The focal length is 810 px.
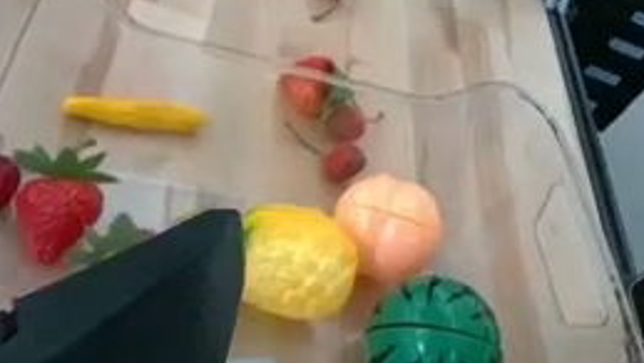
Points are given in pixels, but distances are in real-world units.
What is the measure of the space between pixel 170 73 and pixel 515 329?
23.3 centimetres

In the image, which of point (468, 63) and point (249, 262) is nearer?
point (249, 262)

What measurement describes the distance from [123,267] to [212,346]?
1.7cm

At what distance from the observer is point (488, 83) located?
1.861 feet

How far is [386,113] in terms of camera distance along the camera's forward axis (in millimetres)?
503

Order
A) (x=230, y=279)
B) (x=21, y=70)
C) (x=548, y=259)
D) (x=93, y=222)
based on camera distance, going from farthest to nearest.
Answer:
(x=548, y=259) > (x=21, y=70) > (x=93, y=222) > (x=230, y=279)

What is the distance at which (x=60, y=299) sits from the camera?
8.4 centimetres

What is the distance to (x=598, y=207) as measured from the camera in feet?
1.744

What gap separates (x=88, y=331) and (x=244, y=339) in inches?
11.84

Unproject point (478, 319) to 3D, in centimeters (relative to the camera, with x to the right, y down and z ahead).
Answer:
(7.0, 6.1, 35.6)

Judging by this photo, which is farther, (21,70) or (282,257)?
(21,70)

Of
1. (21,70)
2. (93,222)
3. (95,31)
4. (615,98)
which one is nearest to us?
(93,222)

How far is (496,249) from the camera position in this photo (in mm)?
469

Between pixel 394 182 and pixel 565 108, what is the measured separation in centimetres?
25.0

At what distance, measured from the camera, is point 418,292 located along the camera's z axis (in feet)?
1.182

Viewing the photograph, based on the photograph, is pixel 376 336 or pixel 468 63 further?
pixel 468 63

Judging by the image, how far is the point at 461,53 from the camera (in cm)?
57.7

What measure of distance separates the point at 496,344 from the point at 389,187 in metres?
0.091

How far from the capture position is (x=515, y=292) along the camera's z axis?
0.455m

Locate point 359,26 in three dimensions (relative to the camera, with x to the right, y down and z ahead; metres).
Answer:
(0.026, -0.106, 0.545)

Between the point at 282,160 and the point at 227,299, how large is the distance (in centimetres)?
34.1

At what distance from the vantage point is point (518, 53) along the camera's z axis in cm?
61.1

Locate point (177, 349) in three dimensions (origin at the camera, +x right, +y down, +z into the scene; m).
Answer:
(-0.015, 0.018, 0.093)
